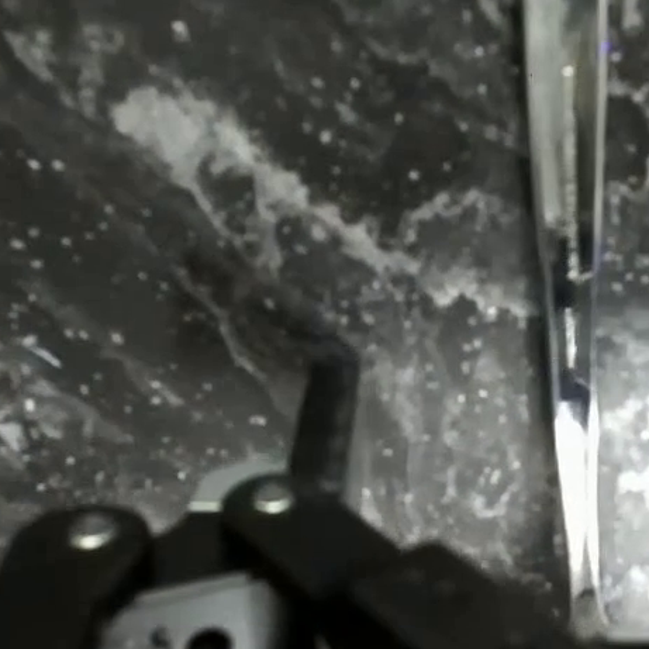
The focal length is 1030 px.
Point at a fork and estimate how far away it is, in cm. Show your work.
Pixel: (572, 204)
Endpoints: (532, 207), (603, 207)
Size in the image = 603 - 532 = 71 px
Physical size ≈ 1.0 cm
Distance from the camera = focal length × physical size / size in the image = 1030 × 1.0 / 71 = 14.5 cm
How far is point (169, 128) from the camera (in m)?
0.144
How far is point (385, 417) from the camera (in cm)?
16.2
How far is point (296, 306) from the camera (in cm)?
15.4
